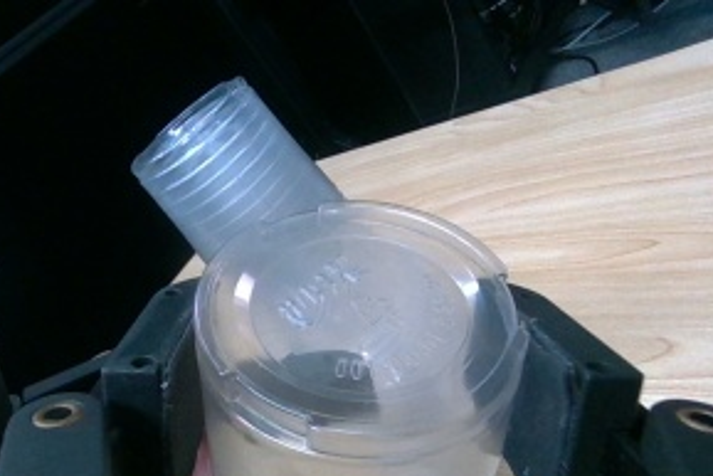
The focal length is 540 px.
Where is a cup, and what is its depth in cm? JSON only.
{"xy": [361, 339], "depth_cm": 8.8}
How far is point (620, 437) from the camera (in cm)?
7.5
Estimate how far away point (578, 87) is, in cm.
40.1
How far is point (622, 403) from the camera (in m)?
0.07
